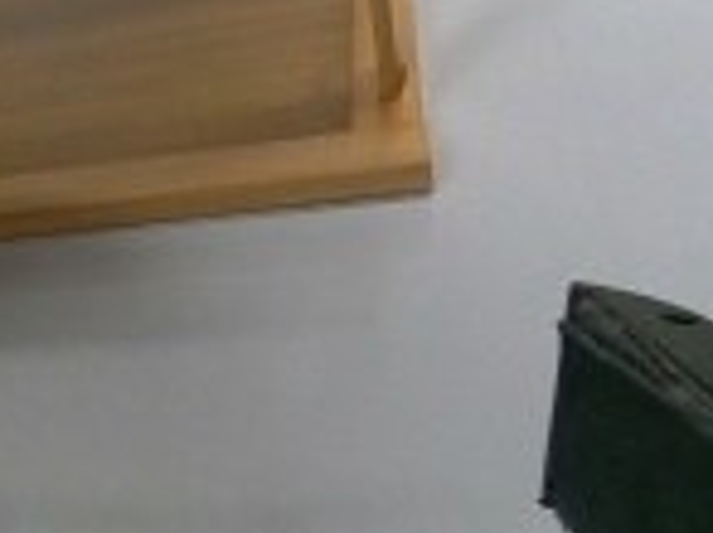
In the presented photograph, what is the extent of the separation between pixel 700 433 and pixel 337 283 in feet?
0.666

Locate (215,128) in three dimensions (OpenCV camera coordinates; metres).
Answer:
(-0.045, -0.044, 0.336)

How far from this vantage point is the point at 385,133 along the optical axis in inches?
12.36

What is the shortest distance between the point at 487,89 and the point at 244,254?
0.097 m

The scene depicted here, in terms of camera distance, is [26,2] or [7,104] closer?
[7,104]

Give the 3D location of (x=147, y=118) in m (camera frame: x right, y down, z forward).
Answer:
(-0.070, -0.049, 0.347)

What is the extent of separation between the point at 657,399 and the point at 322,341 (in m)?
0.184

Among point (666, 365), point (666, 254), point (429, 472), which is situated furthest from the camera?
point (666, 254)

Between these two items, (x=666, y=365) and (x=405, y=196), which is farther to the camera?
(x=405, y=196)

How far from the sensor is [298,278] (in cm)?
28.7

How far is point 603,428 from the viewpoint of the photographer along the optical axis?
0.310 ft

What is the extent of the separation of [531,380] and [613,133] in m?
0.095

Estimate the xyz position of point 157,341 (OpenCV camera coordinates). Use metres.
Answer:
(-0.053, 0.020, 0.275)

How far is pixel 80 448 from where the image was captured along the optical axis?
0.822 feet

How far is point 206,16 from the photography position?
393 millimetres

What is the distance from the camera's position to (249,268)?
29.2 cm

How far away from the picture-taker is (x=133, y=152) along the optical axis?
333 millimetres

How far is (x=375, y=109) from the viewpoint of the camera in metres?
0.327

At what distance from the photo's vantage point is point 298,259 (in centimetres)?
29.3

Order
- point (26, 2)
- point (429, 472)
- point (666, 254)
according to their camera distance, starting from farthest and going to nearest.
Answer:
point (26, 2) > point (666, 254) > point (429, 472)

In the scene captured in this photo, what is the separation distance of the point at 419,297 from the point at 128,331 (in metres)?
0.077

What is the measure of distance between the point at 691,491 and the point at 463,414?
16.4 centimetres

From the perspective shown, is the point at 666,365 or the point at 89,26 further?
the point at 89,26
